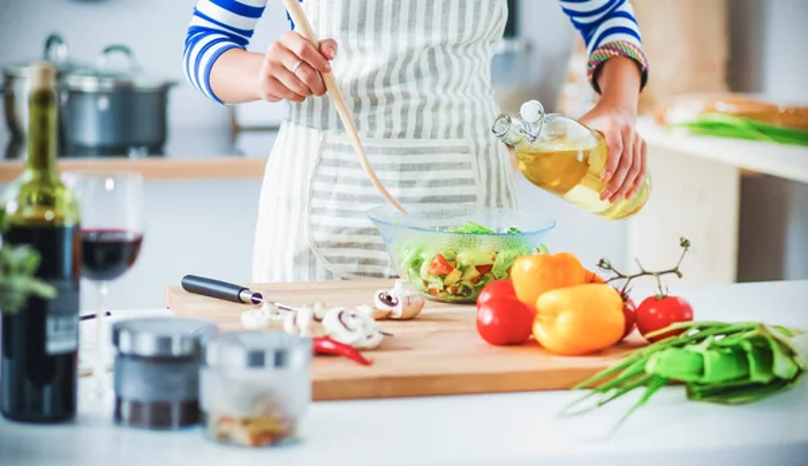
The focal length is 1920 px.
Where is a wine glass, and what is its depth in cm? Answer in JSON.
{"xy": [105, 240], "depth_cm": 184.6}
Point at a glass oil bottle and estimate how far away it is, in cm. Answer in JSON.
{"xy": [564, 159], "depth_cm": 224.7}
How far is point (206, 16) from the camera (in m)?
2.48
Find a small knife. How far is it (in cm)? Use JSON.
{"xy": [229, 291], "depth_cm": 217.7}
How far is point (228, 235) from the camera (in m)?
3.84
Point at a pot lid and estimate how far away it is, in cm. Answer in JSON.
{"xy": [115, 74], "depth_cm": 354.2}
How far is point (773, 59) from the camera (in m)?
3.91
